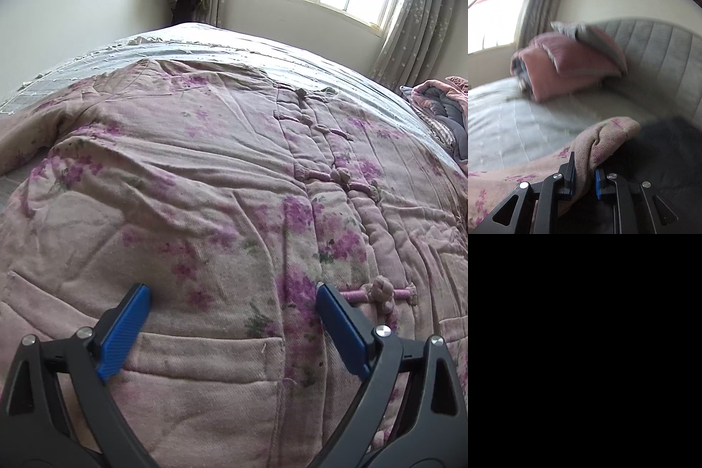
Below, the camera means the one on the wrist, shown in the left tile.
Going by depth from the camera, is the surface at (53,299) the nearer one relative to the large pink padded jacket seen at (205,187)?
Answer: yes
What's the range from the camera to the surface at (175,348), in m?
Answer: 0.09
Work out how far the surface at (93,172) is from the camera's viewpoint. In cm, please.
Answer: 13
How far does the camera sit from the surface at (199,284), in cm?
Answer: 11
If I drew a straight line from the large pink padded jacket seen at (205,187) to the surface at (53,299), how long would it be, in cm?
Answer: 11
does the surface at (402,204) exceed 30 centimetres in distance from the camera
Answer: no
